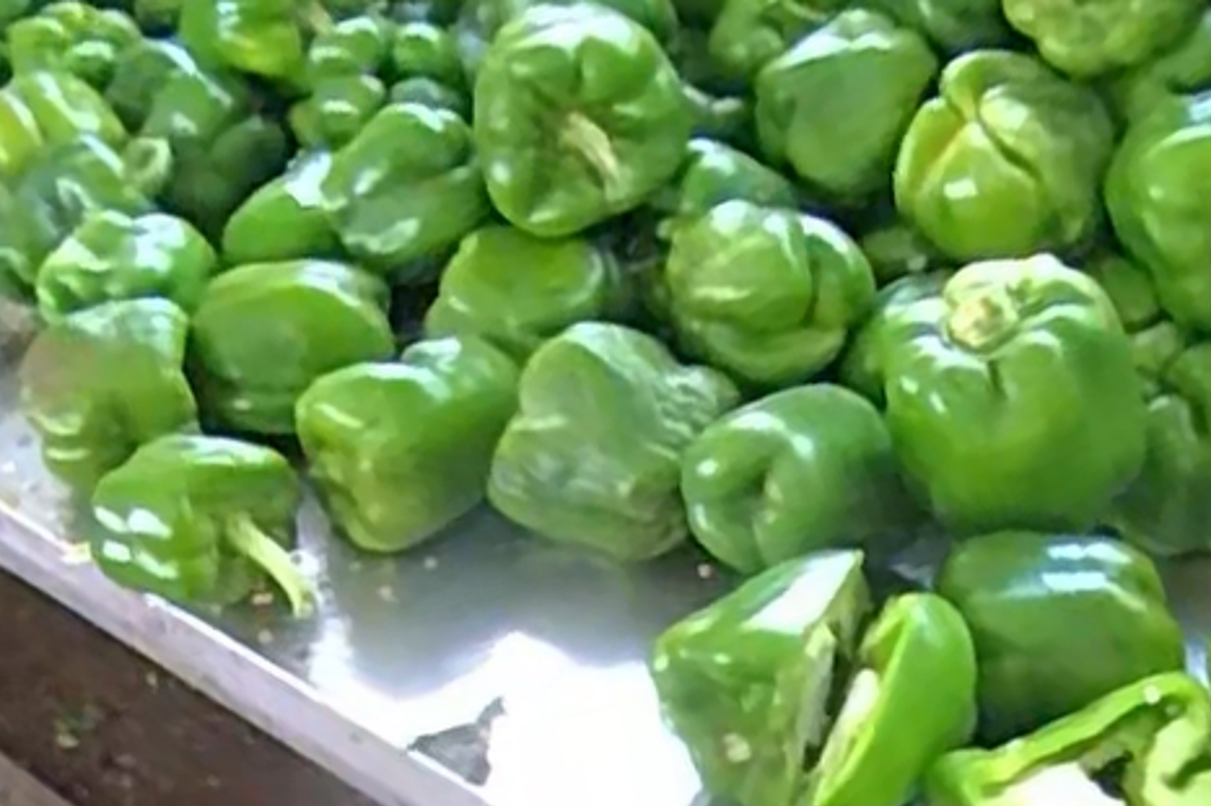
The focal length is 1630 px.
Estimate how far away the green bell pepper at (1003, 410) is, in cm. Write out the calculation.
Edge pixels: (865, 369), (1138, 369)
Real size ≈ 9.1 cm
Size in the image = 1138 - 865 = 273 px
Distance from the camera = focal length * real size / size in the image = 1630 * 9.1 / 273 = 54.3 cm
